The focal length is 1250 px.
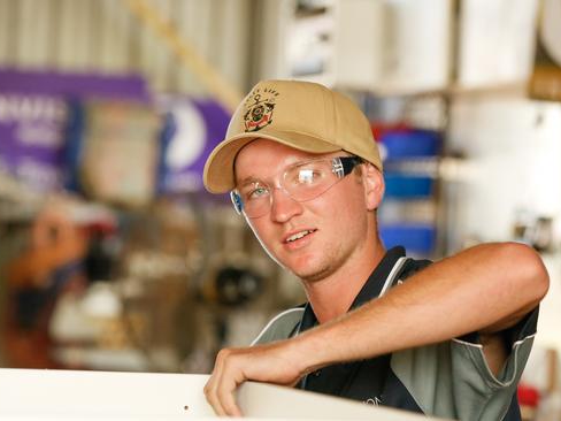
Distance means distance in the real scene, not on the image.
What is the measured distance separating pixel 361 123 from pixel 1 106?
28.6 feet

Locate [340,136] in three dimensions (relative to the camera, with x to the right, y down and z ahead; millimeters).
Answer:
(100, -122, 2068)

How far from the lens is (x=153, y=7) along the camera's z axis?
11.9 m

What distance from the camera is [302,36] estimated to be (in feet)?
30.1

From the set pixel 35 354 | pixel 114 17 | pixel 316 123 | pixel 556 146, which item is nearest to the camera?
pixel 316 123

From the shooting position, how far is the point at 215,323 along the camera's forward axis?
9.74 meters

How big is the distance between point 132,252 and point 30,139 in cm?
127

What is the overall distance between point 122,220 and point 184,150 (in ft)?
2.76

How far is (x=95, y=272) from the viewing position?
9.95 metres

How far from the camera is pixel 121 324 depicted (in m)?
10.1

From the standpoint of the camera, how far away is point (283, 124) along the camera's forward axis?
79.3 inches

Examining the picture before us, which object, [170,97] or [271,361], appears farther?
[170,97]

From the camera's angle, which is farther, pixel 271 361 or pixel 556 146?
pixel 556 146

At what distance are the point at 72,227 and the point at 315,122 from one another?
8.23 m

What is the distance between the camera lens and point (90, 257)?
1001 cm

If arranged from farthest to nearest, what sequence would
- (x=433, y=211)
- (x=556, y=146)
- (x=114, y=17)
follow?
(x=114, y=17), (x=433, y=211), (x=556, y=146)

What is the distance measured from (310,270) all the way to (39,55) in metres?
10.2

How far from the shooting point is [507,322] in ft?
5.75

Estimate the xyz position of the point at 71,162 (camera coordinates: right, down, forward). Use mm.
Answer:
(-1717, -393, 10323)

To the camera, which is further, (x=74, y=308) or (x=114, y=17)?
(x=114, y=17)

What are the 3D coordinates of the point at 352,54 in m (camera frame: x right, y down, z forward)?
(0.50, -1.09, 8.80)

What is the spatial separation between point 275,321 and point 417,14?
6.66m

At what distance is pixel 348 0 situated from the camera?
8874 mm
